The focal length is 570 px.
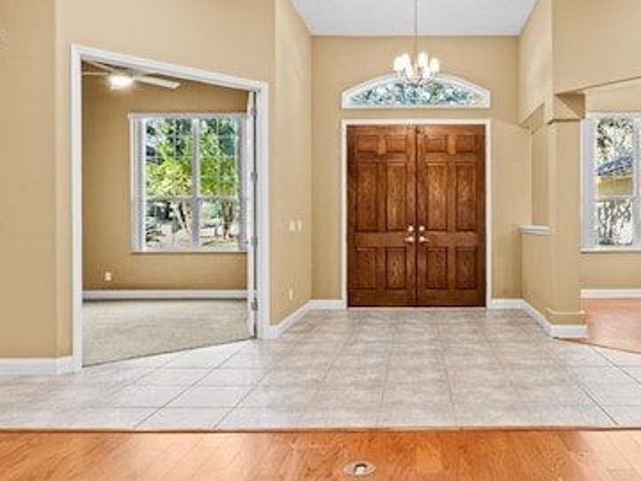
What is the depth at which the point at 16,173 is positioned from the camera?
4861 mm

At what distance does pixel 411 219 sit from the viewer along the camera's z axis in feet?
25.2

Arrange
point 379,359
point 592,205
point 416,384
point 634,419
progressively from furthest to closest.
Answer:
point 592,205 → point 379,359 → point 416,384 → point 634,419

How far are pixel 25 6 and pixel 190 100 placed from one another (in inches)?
179

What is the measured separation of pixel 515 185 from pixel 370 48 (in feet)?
8.89

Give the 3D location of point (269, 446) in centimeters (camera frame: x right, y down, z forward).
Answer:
(-26, 110, 317)

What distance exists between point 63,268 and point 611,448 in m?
4.18

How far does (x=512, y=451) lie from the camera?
2898 mm

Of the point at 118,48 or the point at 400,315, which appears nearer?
the point at 118,48

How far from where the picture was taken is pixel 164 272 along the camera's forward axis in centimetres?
946

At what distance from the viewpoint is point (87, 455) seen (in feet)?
10.5

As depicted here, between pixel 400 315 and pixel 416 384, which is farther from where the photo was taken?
pixel 400 315

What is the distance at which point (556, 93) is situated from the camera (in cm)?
552

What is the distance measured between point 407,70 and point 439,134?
1.73m

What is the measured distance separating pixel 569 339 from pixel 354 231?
3273mm

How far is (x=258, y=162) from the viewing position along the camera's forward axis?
19.8 feet

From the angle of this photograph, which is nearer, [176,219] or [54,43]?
[54,43]

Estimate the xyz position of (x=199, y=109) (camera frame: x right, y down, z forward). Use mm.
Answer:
(-1856, -2090, 9320)

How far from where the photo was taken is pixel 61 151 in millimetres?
4860

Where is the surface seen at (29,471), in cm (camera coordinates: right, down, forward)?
(-138, 111, 305)

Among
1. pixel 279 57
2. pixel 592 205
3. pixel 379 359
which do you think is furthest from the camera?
pixel 592 205

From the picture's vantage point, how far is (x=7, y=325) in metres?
4.92

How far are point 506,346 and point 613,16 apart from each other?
3287 millimetres
